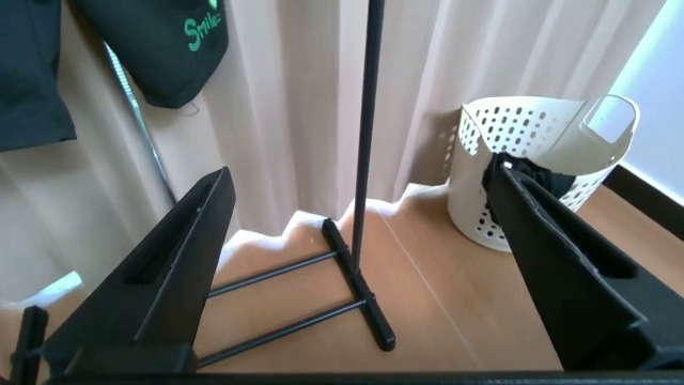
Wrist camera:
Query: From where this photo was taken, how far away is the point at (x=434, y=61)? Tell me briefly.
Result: Close to 34.2 in.
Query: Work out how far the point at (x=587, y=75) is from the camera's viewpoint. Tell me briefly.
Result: Somewhere near 42.8 in.
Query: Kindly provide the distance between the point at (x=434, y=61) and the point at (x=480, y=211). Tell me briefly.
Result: roughly 16.5 in
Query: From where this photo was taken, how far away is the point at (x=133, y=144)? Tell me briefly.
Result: It's roughly 26.1 in from the lens.
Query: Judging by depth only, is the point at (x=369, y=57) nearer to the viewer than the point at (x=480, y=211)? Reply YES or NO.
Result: YES
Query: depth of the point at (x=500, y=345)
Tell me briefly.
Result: I'd estimate 33.0 in.
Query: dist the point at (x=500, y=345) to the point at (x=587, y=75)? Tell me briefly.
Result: Approximately 34.3 in.
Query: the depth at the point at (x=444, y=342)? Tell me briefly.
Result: Its depth is about 33.2 in.
